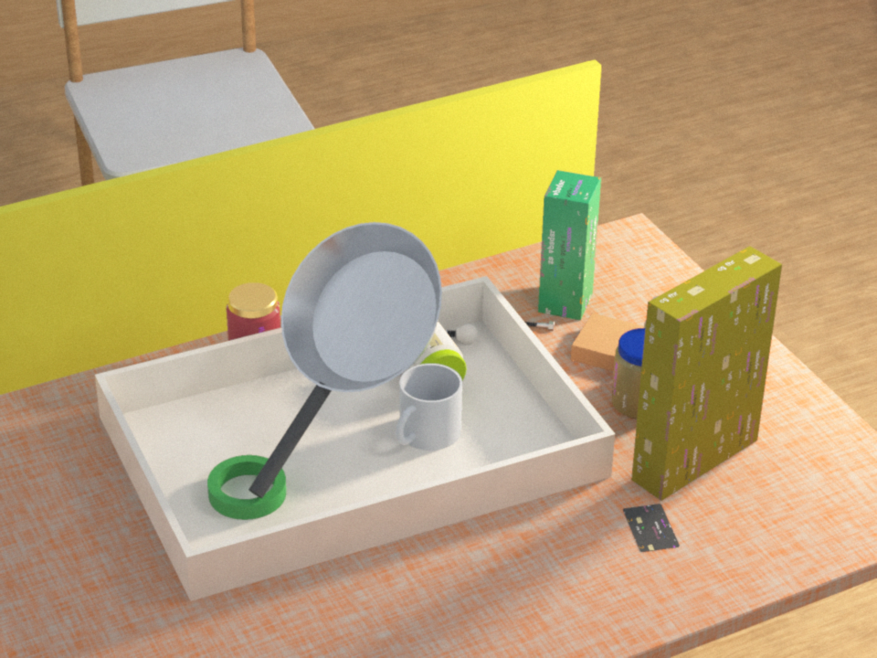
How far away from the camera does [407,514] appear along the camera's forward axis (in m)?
2.56

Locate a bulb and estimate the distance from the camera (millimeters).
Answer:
(464, 334), 2901 millimeters

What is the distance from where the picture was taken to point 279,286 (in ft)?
10.39

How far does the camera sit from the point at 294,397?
281.2 centimetres

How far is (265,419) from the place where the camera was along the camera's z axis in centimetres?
277.2

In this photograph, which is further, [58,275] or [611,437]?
[58,275]

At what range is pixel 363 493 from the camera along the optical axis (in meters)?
2.65

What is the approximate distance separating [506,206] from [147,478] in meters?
0.97

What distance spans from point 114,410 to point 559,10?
3.03 metres

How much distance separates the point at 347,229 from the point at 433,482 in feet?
1.24

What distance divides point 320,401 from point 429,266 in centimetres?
23.2

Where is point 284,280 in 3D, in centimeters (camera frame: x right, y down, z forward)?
(-24.7, -7.8, 316.6)

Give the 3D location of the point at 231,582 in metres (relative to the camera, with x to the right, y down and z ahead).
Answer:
(-0.261, 0.320, 2.498)

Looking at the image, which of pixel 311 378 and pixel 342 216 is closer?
pixel 311 378

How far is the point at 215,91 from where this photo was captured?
13.549 ft

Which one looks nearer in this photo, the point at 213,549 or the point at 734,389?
the point at 213,549

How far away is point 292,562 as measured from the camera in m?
2.52

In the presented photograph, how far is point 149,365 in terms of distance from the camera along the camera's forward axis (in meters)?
2.75
